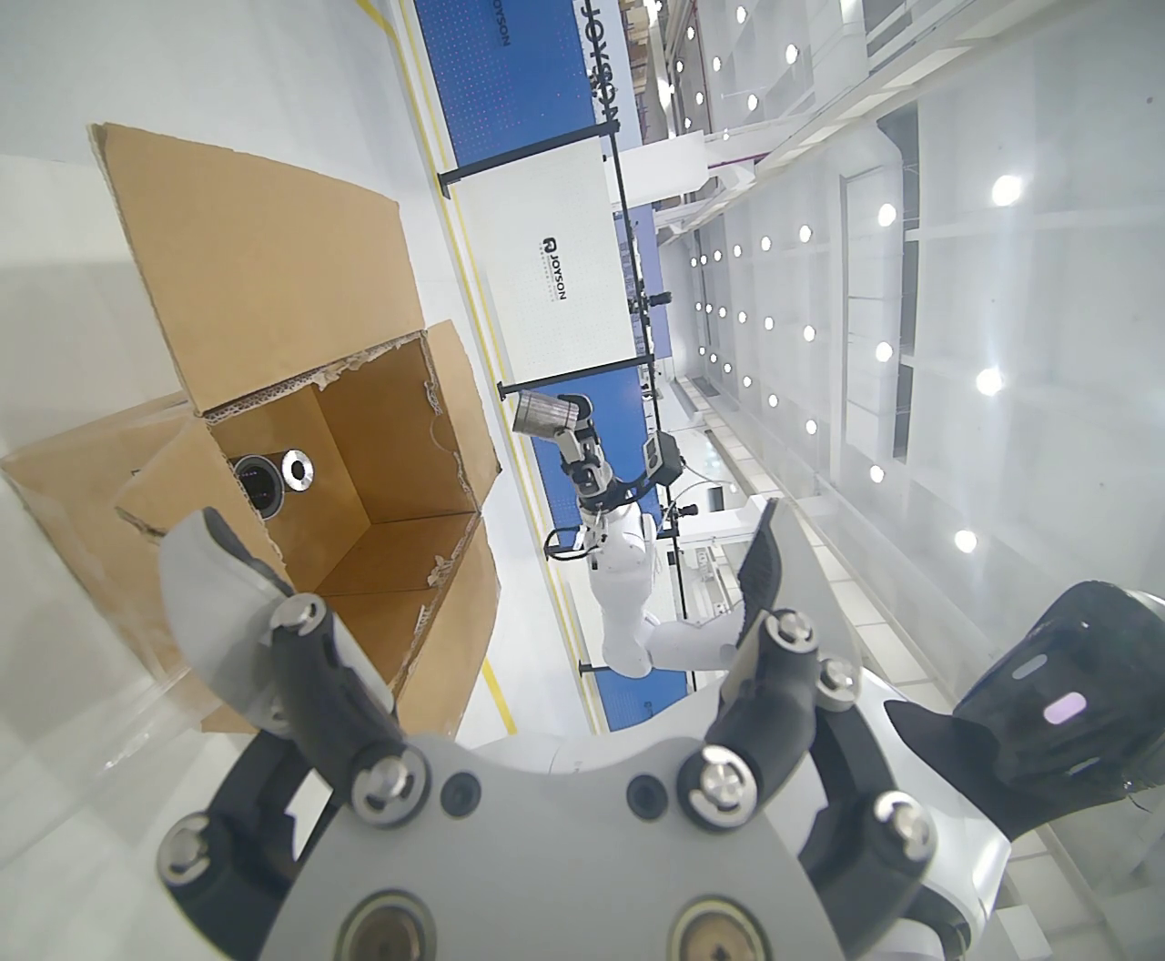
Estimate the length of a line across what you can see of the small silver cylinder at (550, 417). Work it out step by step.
Physical size ~ 7.1 cm
Edge pixels: (516, 410), (575, 423)
Size in pixels = sqrt((575 - 516)**2 + (423 - 410)**2) = 60 px
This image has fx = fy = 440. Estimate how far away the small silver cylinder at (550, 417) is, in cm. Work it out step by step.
Distance = focal length * physical size / size in pixels = 440 * 7.1 / 60 = 52.1 cm
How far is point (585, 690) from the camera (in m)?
4.102
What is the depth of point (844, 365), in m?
5.925
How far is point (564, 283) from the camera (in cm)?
282.2
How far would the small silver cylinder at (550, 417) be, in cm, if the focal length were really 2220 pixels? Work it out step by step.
Distance = focal length * physical size / size in pixels = 2220 * 7.1 / 60 = 262.7 cm
